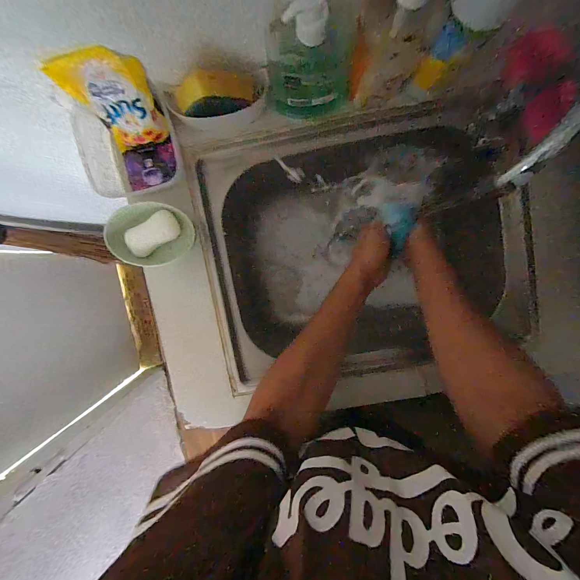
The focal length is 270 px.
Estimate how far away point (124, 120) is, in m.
0.331
